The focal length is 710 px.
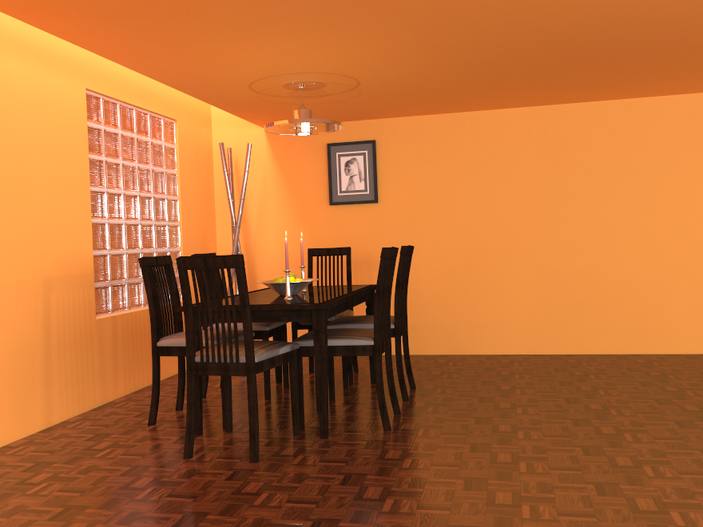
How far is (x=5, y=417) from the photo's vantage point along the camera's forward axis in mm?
3097

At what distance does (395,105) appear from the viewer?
464cm

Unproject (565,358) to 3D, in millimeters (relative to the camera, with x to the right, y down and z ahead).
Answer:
(1419, 631, 4728)

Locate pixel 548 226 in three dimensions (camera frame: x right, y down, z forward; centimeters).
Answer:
(135, -26, 490)

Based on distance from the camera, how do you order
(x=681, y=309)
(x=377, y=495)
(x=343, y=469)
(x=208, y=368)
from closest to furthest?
(x=377, y=495), (x=343, y=469), (x=208, y=368), (x=681, y=309)

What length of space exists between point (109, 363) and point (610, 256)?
3279 millimetres

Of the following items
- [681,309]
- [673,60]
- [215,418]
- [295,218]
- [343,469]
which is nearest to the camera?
[343,469]

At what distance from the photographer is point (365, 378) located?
4.30 meters

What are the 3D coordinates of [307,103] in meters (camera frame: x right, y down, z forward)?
(-0.27, -1.01, 4.44)

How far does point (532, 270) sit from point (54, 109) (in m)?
3.19

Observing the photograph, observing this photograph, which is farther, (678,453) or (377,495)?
(678,453)

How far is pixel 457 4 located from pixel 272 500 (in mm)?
1907

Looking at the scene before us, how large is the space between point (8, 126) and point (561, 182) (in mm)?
3438

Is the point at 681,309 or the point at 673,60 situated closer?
the point at 673,60

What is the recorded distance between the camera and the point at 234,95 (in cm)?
411

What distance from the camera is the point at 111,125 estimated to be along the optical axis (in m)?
4.03

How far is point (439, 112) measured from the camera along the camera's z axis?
4.95m

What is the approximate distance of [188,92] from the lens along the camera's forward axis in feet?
13.0

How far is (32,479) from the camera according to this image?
8.57ft

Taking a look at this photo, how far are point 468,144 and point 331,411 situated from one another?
2355 mm

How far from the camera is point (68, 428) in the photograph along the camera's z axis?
336 cm

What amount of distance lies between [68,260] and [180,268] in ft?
3.67

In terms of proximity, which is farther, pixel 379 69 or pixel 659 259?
pixel 659 259
